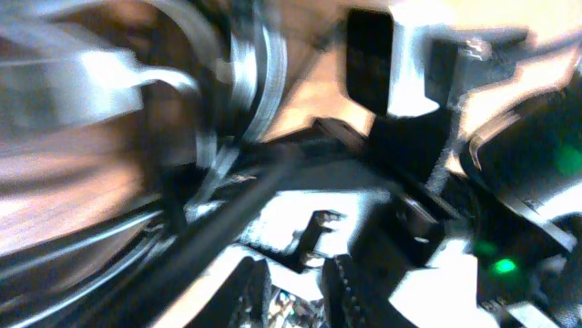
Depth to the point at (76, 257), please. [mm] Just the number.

101

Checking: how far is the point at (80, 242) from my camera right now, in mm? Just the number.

99

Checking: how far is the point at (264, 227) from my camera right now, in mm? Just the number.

114

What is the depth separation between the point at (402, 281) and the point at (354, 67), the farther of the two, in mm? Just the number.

21

